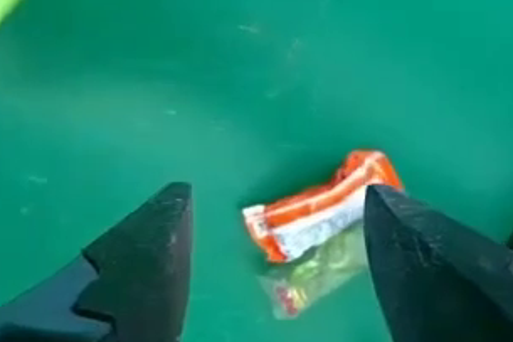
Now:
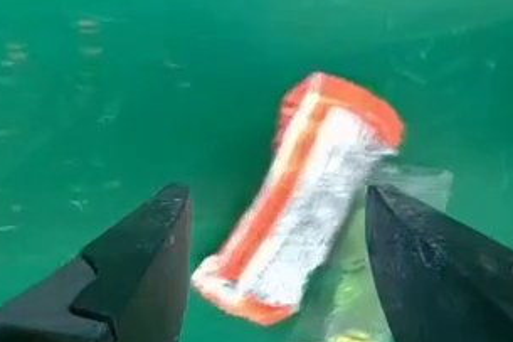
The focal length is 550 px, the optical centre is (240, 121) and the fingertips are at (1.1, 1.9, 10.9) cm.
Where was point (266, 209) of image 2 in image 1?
[319, 202]
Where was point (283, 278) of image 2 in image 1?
[302, 240]
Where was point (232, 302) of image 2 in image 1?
[259, 235]
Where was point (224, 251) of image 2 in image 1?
[276, 207]
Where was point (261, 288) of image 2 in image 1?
[288, 238]
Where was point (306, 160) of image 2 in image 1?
[356, 191]
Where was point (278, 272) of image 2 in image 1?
[302, 235]
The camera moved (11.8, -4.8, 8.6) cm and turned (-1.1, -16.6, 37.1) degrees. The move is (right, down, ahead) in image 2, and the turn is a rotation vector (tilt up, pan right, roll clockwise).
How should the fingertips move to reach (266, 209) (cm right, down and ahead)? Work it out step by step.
Same point in image 1: (319, 202)
Lens distortion: small
Without the rotation = (319, 202) rotated by (1.1, 16.6, -37.1) degrees = (516, 76)
Shift in x = 516 - 266 = 250 px
Pixels from centre = 516 - 240 = 276 px
Depth = (focal length · move right - pixels from centre · move ahead) / shift = (550 · 11.8 - 276 · 8.6) / 250 = (6490 - 2373.6) / 250 = 4116.4 / 250 = 16.5 cm
Right of the camera = (x - centre x) · depth / focal length = (266 - 240) · 16.5 / 550 = 0.8 cm
Down from the camera = (y - centre y) · depth / focal length = (209 - 121) · 16.5 / 550 = 2.6 cm
From the fingertips = (right, down, depth) - fingertips = (0.8, 2.6, 16.5) - (1.1, 1.9, 10.9) = (-0.3, 0.7, 5.6) cm
Between the fingers? no
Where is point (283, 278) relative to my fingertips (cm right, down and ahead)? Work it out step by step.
Same point in image 1: (302, 240)
Lens distortion: small
Without the rotation = (302, 240) rotated by (1.1, 16.6, -37.1) degrees = (526, 120)
Shift in x = 526 - 283 = 243 px
Pixels from centre = 526 - 240 = 286 px
Depth = (focal length · move right - pixels from centre · move ahead) / shift = (550 · 11.8 - 286 · 8.6) / 243 = (6490 - 2459.6) / 243 = 4030.4 / 243 = 16.6 cm
Right of the camera = (x - centre x) · depth / focal length = (283 - 240) · 16.6 / 550 = 1.3 cm
Down from the camera = (y - centre y) · depth / focal length = (278 - 121) · 16.6 / 550 = 4.7 cm
From the fingertips = (right, down, depth) - fingertips = (1.3, 4.7, 16.6) - (1.1, 1.9, 10.9) = (0.2, 2.8, 5.7) cm
Between the fingers? no
